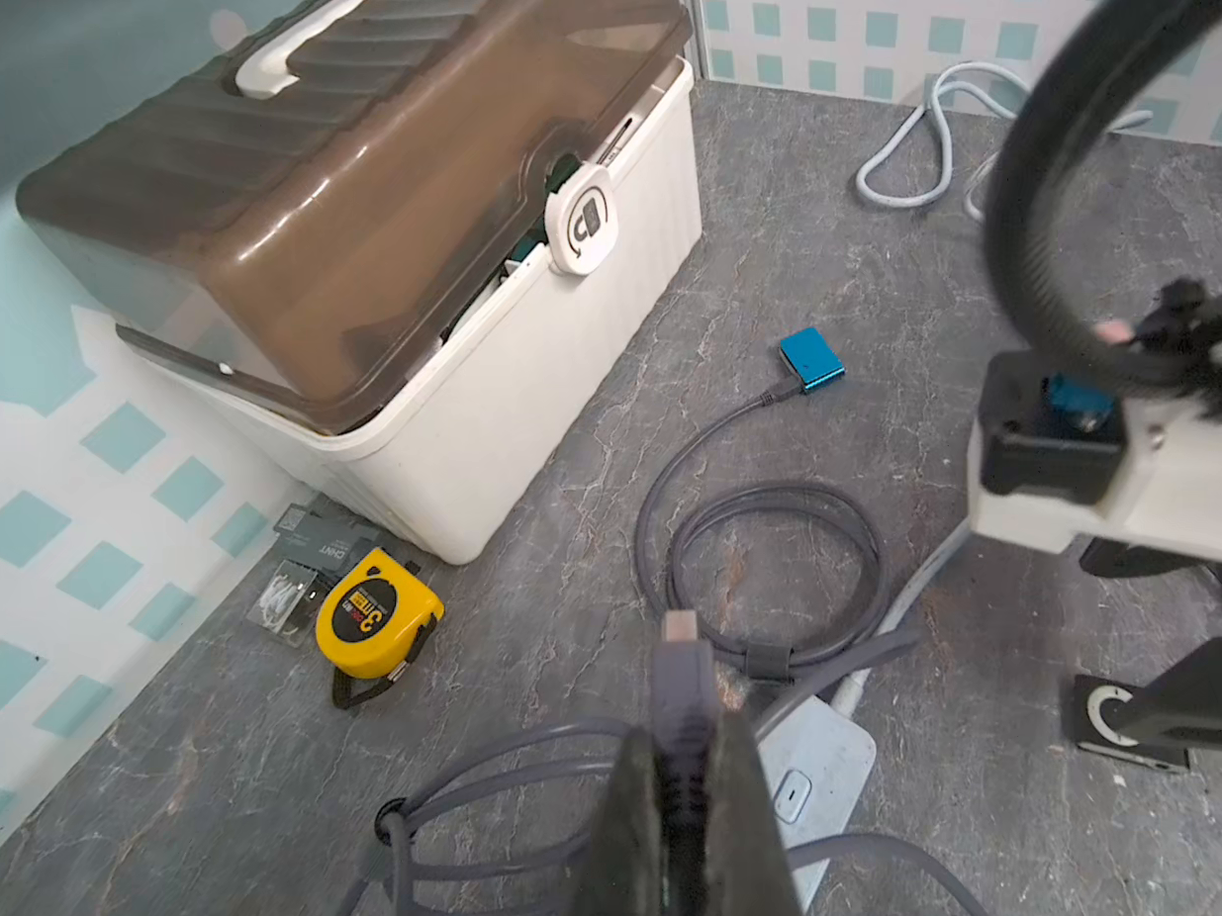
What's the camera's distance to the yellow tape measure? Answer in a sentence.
From the viewpoint of this photo, the yellow tape measure is 356 mm away.
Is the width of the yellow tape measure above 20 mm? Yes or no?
yes
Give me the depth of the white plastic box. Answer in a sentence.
The distance from the camera to the white plastic box is 329 mm.
